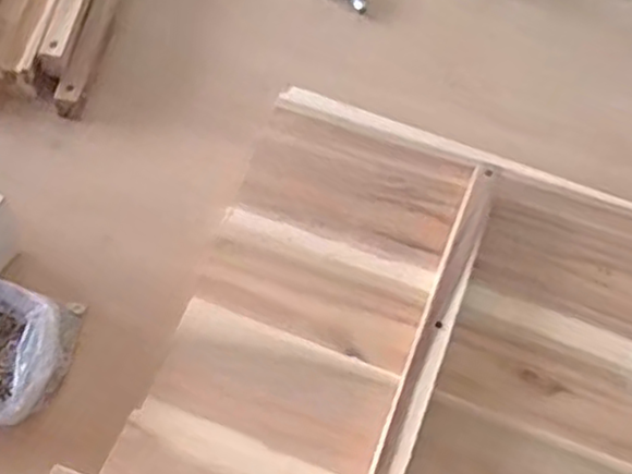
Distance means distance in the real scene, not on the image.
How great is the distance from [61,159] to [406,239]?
0.305 m

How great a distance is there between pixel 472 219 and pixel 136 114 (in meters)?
0.302

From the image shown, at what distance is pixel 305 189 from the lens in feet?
2.157

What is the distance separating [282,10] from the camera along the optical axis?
0.791 metres

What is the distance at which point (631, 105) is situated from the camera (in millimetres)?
801

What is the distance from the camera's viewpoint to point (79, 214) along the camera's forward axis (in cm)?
63.4

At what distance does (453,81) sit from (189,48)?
10.36 inches

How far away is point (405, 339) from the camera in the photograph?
593 mm

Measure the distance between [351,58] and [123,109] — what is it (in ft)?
0.760

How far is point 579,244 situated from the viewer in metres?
0.654

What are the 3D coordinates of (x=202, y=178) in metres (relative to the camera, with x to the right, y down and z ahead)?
(-0.097, -0.048, 0.641)

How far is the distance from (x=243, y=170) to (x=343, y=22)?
0.233 meters

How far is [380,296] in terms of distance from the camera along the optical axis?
2.019 ft

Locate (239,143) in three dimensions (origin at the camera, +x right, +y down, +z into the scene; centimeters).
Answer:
(-6.8, -8.0, 67.0)

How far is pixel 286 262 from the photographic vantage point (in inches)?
24.15

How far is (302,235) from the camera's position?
24.86 inches

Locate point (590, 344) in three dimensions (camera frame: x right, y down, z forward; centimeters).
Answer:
(20.7, 8.4, 60.7)

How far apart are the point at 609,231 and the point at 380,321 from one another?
0.213m
